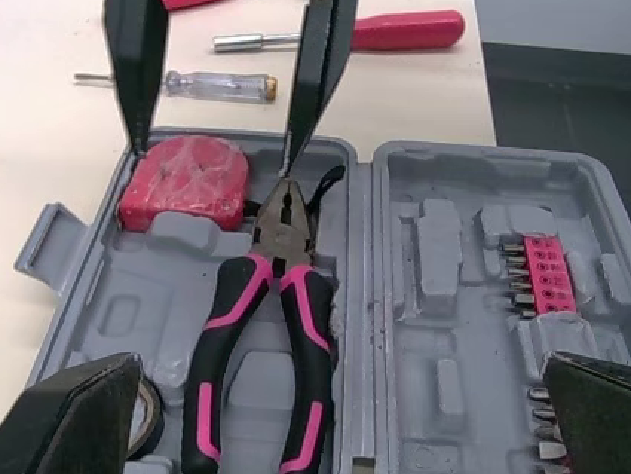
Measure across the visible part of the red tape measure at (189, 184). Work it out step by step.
Real span ≈ 5.9 cm
Opposite edges: (128, 184), (248, 184)
Span in pixels = 248 − 128 = 120 px
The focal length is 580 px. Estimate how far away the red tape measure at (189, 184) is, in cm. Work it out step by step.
Depth = focal length × real span / span in pixels = 580 × 5.9 / 120 = 28.5 cm
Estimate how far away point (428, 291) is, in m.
0.246
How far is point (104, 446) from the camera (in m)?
0.081
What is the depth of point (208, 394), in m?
0.213
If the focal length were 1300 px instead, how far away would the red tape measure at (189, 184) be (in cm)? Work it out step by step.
Depth = focal length × real span / span in pixels = 1300 × 5.9 / 120 = 63.9 cm
